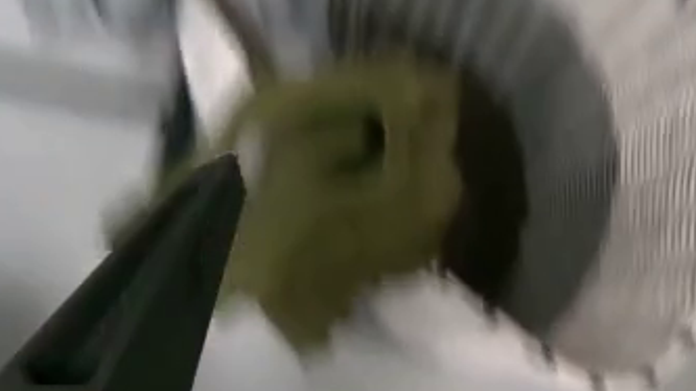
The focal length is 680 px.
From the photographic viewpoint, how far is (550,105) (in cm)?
63.6

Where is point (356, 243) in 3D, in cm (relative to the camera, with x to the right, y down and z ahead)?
(0.5, 2.2, 31.7)

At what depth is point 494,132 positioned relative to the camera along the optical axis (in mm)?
733

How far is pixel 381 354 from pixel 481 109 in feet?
0.999

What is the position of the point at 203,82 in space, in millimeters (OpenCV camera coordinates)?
(-83, -67, 415)

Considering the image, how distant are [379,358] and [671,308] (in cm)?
43.1

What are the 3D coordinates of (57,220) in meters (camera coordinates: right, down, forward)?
(-0.304, 0.026, 0.765)

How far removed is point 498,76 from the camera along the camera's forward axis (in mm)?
693

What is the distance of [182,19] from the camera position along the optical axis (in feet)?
1.289

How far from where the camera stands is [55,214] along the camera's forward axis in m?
0.766

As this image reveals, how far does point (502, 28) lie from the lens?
64.8 cm

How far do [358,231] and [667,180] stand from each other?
28.5cm

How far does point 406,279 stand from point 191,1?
18.6 centimetres

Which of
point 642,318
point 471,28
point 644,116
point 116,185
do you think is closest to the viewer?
point 642,318

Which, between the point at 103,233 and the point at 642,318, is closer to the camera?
the point at 642,318

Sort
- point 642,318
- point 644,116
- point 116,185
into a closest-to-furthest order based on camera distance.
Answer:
point 642,318 < point 644,116 < point 116,185

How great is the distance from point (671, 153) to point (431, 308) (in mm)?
239

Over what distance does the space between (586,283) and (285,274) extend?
29.8 cm

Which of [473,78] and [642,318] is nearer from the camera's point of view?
[642,318]

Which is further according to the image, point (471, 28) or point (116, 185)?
point (116, 185)

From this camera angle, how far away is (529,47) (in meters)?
0.632

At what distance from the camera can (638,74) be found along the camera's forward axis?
0.515m

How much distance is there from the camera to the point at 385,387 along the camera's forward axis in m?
0.780
